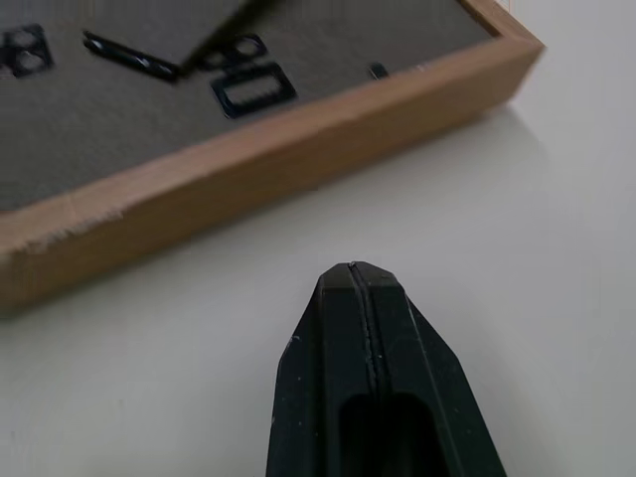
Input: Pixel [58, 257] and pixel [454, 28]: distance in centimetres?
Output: About 13.8 centimeters apart.
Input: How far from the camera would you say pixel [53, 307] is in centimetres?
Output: I'd estimate 10.1 centimeters.
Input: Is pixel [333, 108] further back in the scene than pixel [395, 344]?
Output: yes
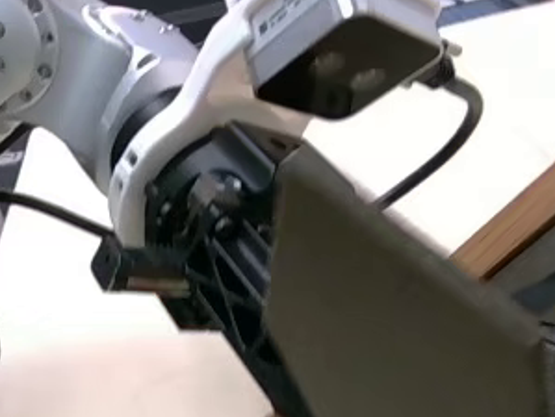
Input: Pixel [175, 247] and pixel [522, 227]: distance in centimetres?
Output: About 10.5 centimeters apart.
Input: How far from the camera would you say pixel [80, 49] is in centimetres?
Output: I'd estimate 27.8 centimeters.
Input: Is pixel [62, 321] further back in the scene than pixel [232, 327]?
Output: yes
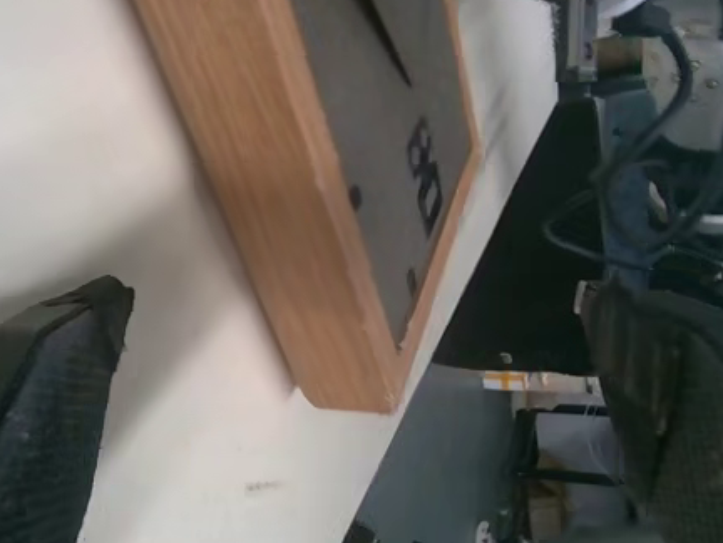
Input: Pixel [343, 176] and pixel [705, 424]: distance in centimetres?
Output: About 7.2 centimeters apart.
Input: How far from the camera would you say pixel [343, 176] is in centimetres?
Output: I'd estimate 12.4 centimeters.
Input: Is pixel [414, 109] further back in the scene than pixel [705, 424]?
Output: yes
